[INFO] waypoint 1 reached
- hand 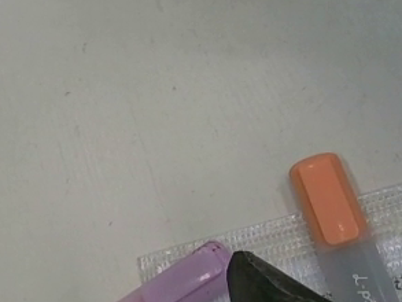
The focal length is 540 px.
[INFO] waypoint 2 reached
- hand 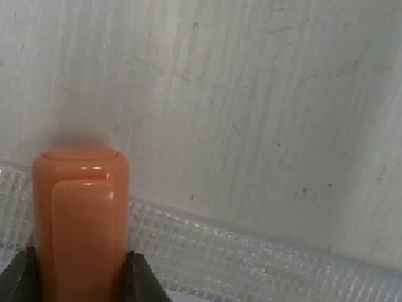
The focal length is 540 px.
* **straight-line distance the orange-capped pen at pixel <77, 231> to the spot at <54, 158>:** 18 mm
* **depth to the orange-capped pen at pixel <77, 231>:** 122 mm
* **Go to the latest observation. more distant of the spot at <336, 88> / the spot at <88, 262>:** the spot at <336, 88>
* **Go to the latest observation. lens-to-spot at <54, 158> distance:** 120 mm
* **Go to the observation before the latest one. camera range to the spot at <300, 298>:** 108 mm
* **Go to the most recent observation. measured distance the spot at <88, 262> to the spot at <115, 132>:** 34 mm
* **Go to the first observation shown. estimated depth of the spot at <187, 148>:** 299 mm
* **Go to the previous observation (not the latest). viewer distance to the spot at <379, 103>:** 280 mm
